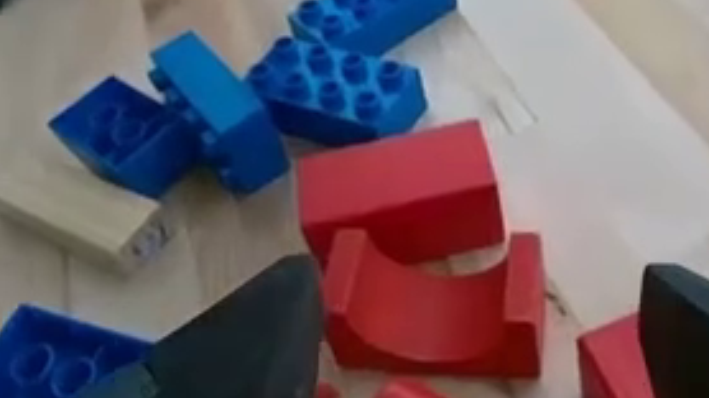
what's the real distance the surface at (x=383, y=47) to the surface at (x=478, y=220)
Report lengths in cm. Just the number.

11.2

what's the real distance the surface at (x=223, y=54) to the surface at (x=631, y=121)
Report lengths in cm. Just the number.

17.8

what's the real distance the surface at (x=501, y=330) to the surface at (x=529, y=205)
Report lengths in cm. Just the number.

5.9

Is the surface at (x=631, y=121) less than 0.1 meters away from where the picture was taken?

Nope

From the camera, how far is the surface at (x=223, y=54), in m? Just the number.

0.369

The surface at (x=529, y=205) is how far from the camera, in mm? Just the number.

273

